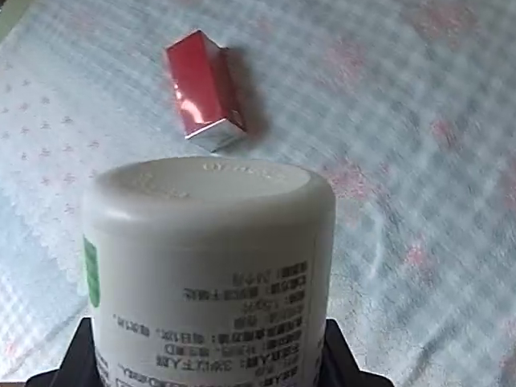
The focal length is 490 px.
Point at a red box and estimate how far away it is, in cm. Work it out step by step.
Position in the image: (210, 113)
Endpoints: (175, 99), (232, 83)
Apparent size = sqrt((232 - 175)**2 + (99 - 83)**2) = 59 px
Real size ~ 5.7 cm
Depth = focal length * real size / apparent size = 490 * 5.7 / 59 = 47.3 cm
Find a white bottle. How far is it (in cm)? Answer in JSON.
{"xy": [210, 258], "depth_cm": 7.5}
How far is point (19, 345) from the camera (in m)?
0.547
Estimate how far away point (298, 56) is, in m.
0.448
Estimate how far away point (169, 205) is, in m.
0.076
